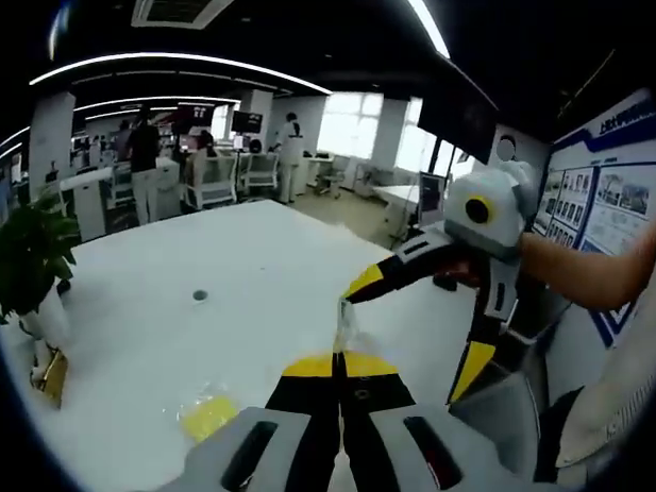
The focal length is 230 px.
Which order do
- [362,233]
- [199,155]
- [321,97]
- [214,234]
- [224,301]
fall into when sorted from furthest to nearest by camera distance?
1. [321,97]
2. [362,233]
3. [199,155]
4. [214,234]
5. [224,301]

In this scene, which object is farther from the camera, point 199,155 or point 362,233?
point 362,233

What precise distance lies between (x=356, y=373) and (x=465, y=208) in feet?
0.506

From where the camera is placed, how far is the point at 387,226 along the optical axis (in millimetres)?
3632

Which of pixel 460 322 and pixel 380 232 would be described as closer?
pixel 460 322

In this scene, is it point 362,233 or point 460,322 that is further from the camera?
point 362,233

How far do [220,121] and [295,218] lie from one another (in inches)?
237.43

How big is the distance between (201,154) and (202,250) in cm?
190.2

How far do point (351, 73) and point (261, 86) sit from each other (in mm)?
3109

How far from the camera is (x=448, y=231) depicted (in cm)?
19.6

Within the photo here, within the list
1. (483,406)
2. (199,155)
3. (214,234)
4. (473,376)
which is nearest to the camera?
(473,376)

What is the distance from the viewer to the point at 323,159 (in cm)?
480.8

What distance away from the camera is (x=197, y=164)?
200.6 centimetres

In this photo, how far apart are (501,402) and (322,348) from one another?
372mm

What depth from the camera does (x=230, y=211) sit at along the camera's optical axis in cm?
104.8

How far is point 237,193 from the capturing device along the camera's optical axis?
3.039 m

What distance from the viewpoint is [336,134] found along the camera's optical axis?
5216 millimetres

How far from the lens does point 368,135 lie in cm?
482.3

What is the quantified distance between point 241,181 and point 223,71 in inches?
134.00

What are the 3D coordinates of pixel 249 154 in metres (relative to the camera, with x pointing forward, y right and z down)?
(2.864, -1.119, -1.285)

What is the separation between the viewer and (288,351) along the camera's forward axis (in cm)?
41.5

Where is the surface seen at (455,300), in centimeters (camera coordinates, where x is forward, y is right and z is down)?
(65.7, 42.8, 18.3)

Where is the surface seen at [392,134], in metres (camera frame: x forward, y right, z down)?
(4.522, 1.449, -2.539)
